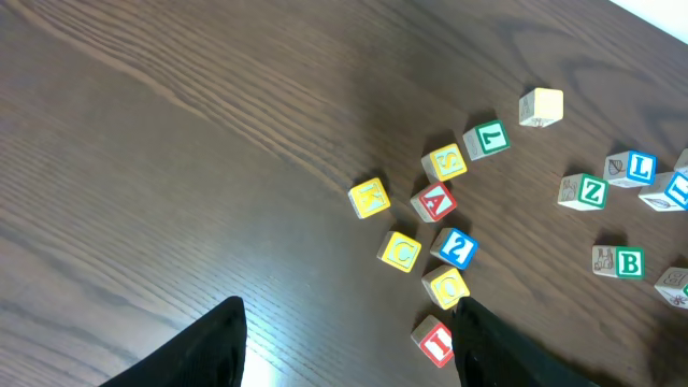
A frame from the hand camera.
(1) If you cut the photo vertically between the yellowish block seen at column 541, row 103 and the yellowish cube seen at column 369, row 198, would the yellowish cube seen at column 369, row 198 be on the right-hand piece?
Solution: No
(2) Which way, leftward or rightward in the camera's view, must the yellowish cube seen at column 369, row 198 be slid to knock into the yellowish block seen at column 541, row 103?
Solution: Rightward
